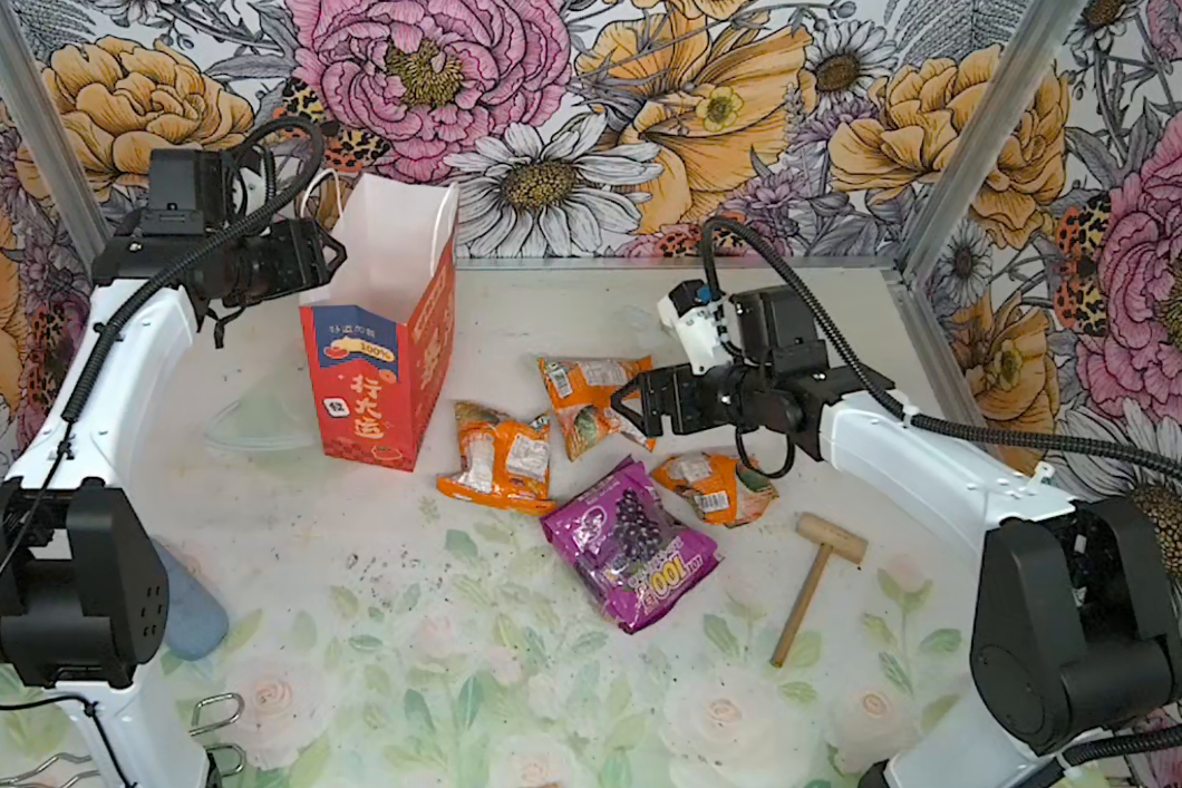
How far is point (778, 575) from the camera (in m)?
0.932
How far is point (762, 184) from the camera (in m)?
1.181
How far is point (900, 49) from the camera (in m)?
1.020
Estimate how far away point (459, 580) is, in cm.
93.1
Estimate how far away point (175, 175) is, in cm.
67.4
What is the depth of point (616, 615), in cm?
86.1
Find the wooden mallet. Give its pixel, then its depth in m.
(832, 538), 0.942 m
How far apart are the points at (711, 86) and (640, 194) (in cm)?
18.1
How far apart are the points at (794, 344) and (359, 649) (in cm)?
53.1
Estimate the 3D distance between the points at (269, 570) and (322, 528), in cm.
7.3
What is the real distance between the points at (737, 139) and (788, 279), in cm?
53.9
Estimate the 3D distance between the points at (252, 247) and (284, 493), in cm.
36.2
